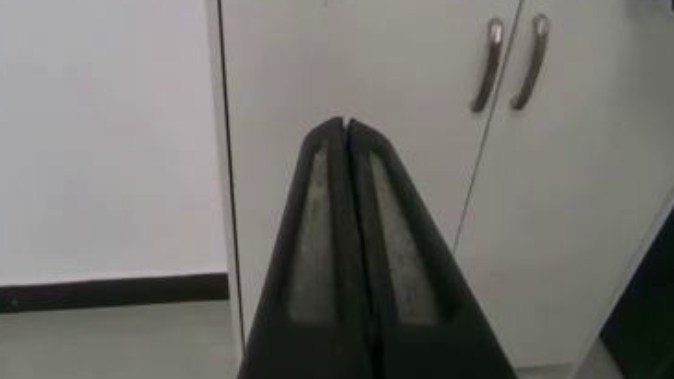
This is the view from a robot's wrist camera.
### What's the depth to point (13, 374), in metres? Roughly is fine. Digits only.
0.98

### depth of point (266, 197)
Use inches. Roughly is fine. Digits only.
23

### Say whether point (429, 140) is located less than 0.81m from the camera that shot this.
Yes.

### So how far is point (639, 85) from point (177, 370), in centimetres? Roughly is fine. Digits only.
82

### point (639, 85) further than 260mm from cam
Yes.

